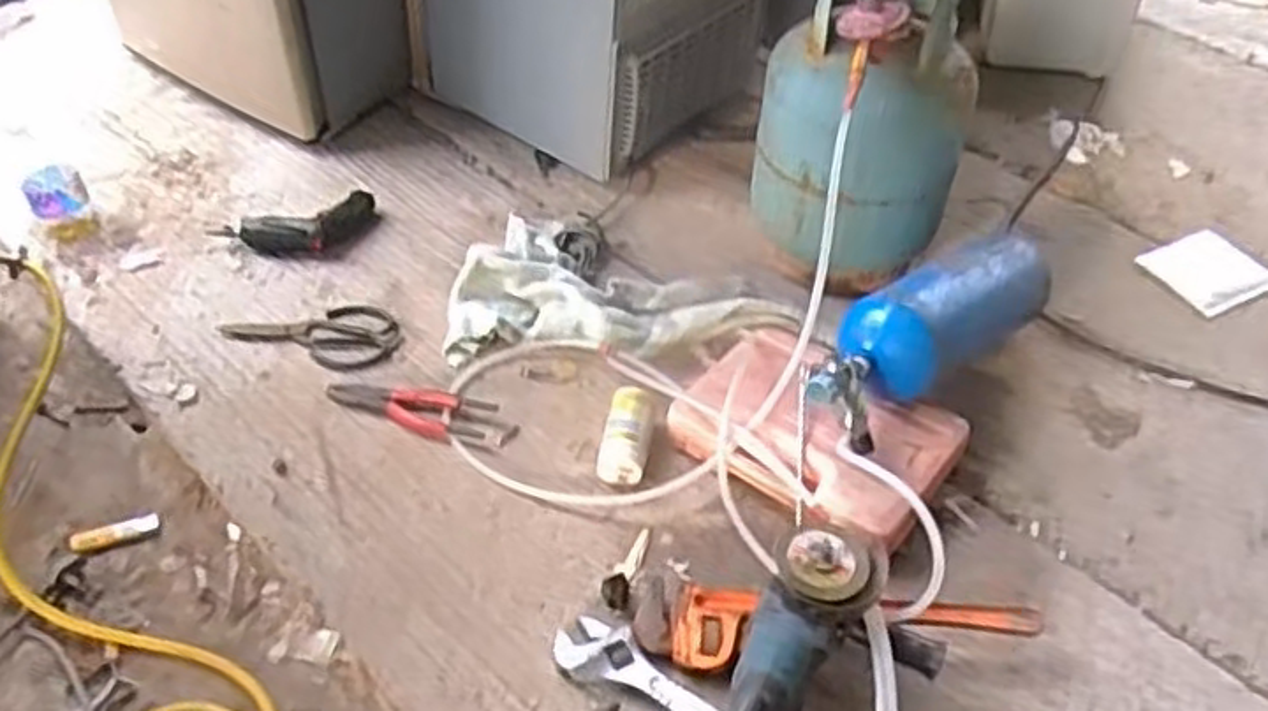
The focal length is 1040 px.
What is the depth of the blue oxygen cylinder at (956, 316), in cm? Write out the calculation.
Edges: (844, 357), (1026, 238)
True size across the line of sight ~ 24.8 cm
Size in pixels = sqrt((1026 - 844)**2 + (357 - 238)**2) = 217 px
Depth = focal length * true size / size in pixels = 1040 * 24.8 / 217 = 118.9 cm
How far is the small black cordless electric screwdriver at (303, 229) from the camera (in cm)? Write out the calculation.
Edges: (210, 235), (373, 194)
True size across the line of sight ~ 22.2 cm
Size in pixels = sqrt((373 - 210)**2 + (235 - 194)**2) = 168 px
Depth = focal length * true size / size in pixels = 1040 * 22.2 / 168 = 137.4 cm
